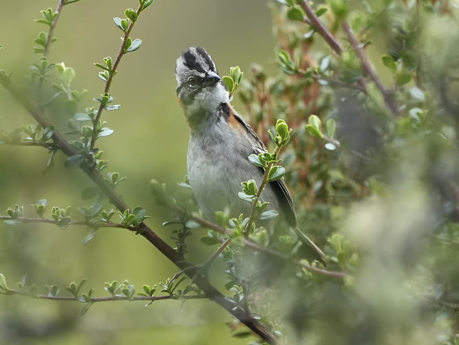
- What distance separates the spot at pixel (310,153) from the camera?
Options: 60 cm | 112 cm
- 60 cm
- What distance is the thin twig at (268,250) from the camera at?
Options: 84 cm | 40 cm
- 40 cm
- What depth would a depth sensor at the camera report for the reddish brown branch at (370,69)?
Options: 105 cm | 151 cm | 73 cm | 51 cm
- 51 cm
- How far do you reckon the shrub branch at (111,76) is from the reddish brown branch at (370,69)?
Options: 15 cm | 46 cm | 26 cm
- 15 cm
